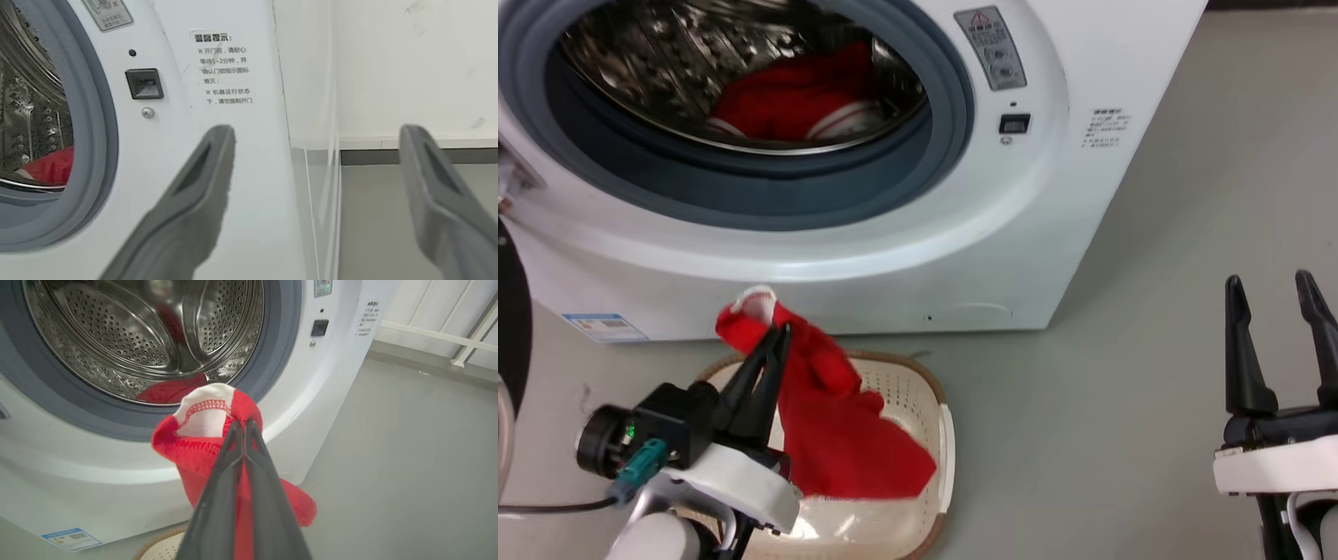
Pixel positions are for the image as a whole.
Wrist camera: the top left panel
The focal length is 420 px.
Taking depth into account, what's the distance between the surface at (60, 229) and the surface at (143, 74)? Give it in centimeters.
18.9cm
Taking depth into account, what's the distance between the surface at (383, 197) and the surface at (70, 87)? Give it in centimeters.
72.3cm
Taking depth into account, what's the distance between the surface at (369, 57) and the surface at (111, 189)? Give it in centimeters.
65.1cm
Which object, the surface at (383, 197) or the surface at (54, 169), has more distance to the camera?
The surface at (383, 197)
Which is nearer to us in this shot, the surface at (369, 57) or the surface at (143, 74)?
The surface at (143, 74)
